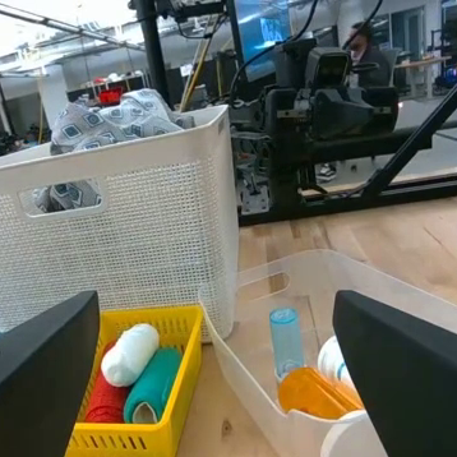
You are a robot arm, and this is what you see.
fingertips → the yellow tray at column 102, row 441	21.8 cm
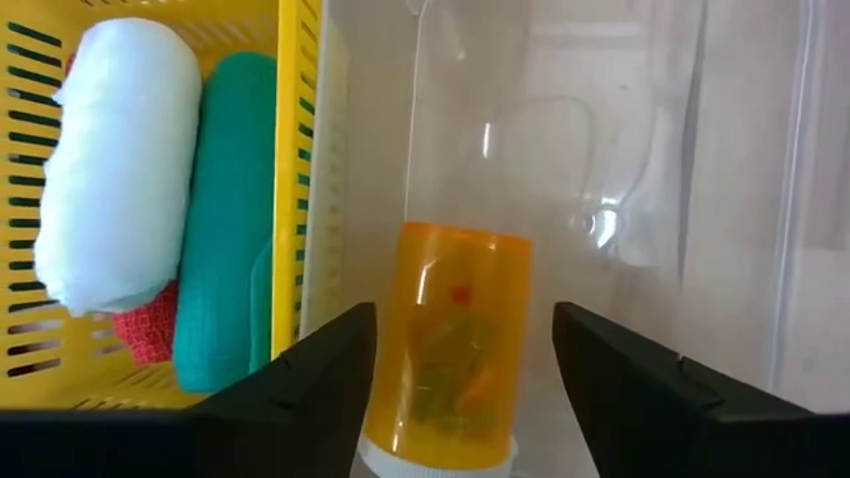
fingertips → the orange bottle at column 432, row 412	2.6 cm
